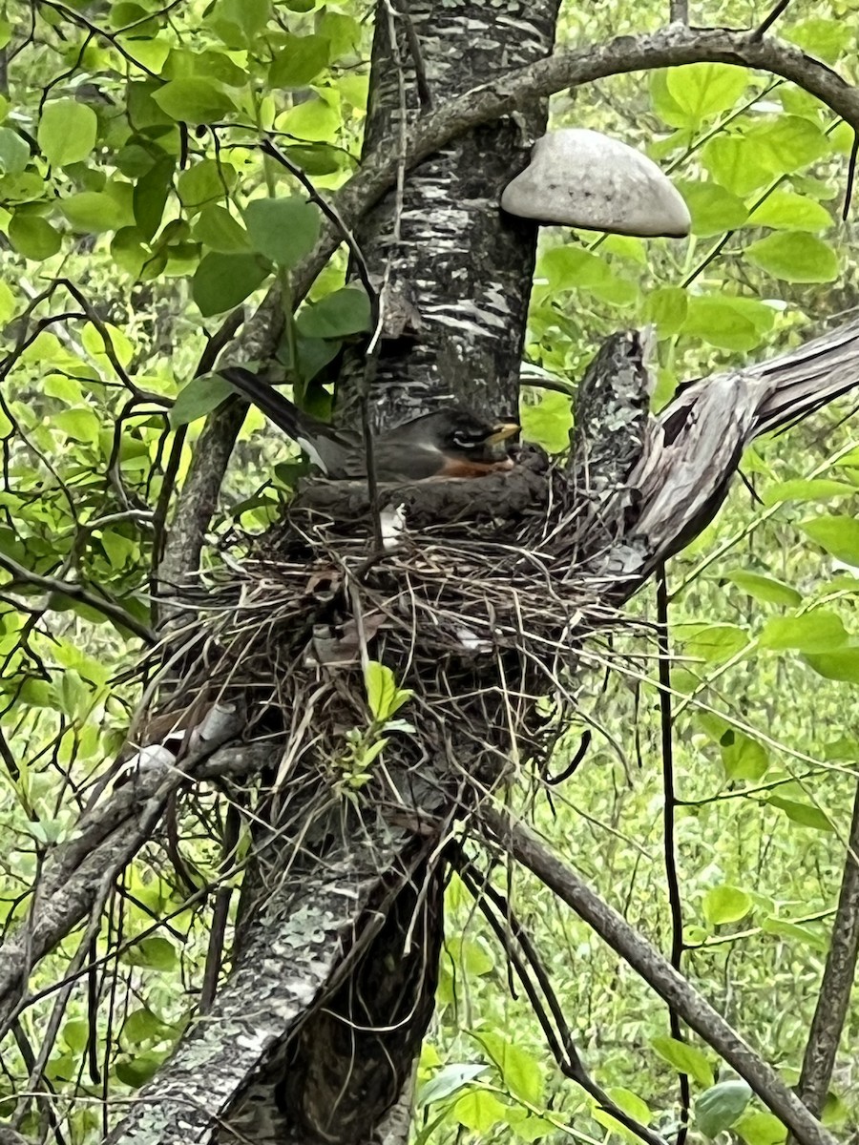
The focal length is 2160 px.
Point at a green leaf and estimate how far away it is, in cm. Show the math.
Pixel: (584, 274)
Edge pixels: (540, 258), (636, 294)
Apparent size = sqrt((636 - 540)^2 + (294 - 258)^2) = 103 px
Real size ≈ 8.2 cm
Distance from the camera = focal length * real size / apparent size = 2160 * 8.2 / 103 = 172.0 cm
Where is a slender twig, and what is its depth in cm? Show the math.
Pixel: (326, 211)
Edge pixels: (267, 135), (377, 302)
Apparent size = sqrt((377 - 267)^2 + (302 - 135)^2) = 200 px
Real size ≈ 11.9 cm
Distance from the camera = focal length * real size / apparent size = 2160 * 11.9 / 200 = 128.5 cm
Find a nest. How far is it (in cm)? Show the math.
Pixel: (406, 619)
Edge pixels: (161, 692), (601, 585)
Apparent size = sqrt((601 - 161)^2 + (692 - 585)^2) = 453 px
Real size ≈ 30.5 cm
Distance from the camera = focal length * real size / apparent size = 2160 * 30.5 / 453 = 145.4 cm
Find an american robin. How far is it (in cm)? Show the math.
Pixel: (391, 447)
Edge pixels: (218, 371), (513, 463)
Apparent size = sqrt((513 - 218)^2 + (463 - 371)^2) = 309 px
Real size ≈ 22.9 cm
Distance from the camera = focal length * real size / apparent size = 2160 * 22.9 / 309 = 160.1 cm
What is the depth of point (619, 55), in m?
1.506
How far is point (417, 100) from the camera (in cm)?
159.6
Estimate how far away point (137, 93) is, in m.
1.660
